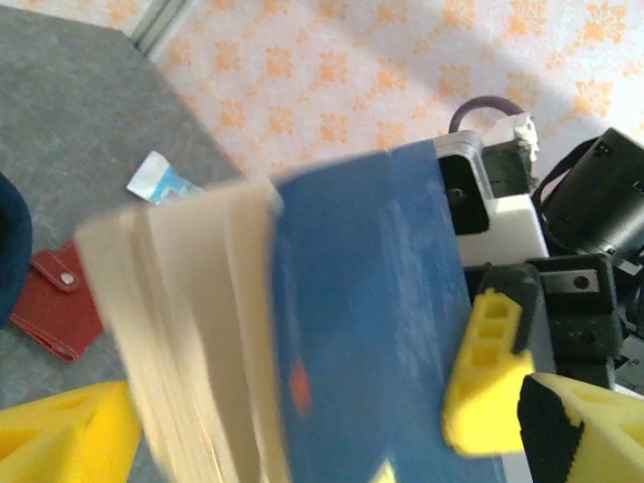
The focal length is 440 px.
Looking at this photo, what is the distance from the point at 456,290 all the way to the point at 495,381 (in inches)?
1.36

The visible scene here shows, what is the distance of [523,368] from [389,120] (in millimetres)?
572

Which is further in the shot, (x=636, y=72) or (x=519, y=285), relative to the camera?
(x=636, y=72)

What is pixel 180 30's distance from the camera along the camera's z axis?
750 mm

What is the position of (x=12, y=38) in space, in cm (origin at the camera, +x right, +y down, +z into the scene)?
(-37.0, -24.3, 51.9)

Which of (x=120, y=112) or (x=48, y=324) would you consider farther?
(x=120, y=112)

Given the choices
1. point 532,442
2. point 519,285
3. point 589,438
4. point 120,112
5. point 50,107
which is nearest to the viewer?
point 589,438

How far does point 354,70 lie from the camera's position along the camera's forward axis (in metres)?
0.665

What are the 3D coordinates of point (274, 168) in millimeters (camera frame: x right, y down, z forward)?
(-82, -128, 763)

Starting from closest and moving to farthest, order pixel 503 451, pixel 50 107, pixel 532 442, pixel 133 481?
pixel 532 442 → pixel 503 451 → pixel 133 481 → pixel 50 107

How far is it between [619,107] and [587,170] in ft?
1.438

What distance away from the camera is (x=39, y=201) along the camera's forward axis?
415 millimetres

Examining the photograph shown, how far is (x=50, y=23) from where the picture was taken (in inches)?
23.22

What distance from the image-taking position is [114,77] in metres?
0.626

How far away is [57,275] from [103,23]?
50.3 cm

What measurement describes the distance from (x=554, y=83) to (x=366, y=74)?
26.4 centimetres

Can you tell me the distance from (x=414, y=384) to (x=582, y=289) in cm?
10.9

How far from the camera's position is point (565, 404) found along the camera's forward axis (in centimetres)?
7.4

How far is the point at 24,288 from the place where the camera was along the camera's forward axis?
13.61 inches

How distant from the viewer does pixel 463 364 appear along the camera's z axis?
152 mm

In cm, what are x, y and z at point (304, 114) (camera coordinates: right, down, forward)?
(-2.8, -20.8, 71.5)

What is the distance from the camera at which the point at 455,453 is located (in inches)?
5.69

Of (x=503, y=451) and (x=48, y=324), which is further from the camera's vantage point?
(x=48, y=324)
